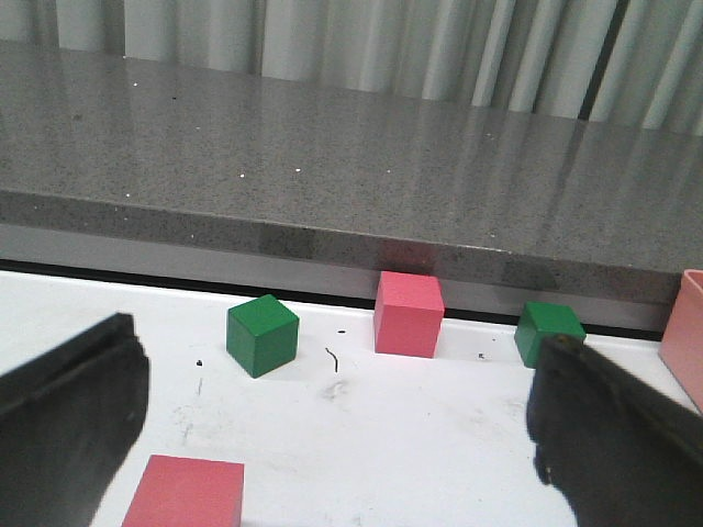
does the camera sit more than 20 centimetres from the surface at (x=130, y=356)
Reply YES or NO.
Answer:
NO.
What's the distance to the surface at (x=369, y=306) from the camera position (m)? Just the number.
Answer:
0.606
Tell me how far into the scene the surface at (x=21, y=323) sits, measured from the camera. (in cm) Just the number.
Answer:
51.3
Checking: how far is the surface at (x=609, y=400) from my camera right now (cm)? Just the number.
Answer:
7.9
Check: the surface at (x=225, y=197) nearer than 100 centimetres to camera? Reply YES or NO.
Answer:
YES.
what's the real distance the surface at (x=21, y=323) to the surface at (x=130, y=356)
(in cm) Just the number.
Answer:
50.9
